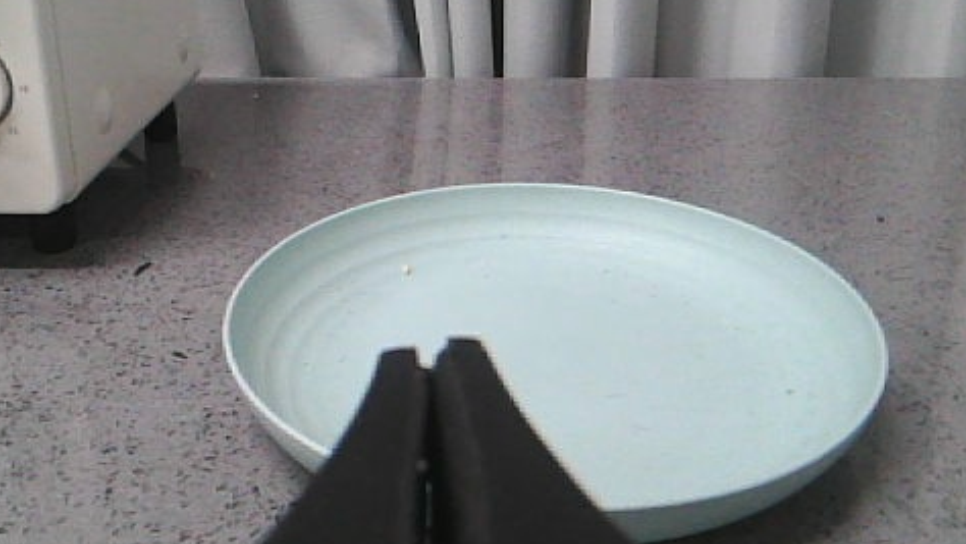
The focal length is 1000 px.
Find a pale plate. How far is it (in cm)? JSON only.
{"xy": [687, 359], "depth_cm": 32.1}
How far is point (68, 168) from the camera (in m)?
0.384
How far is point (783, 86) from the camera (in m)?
0.644
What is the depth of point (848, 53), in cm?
69.4
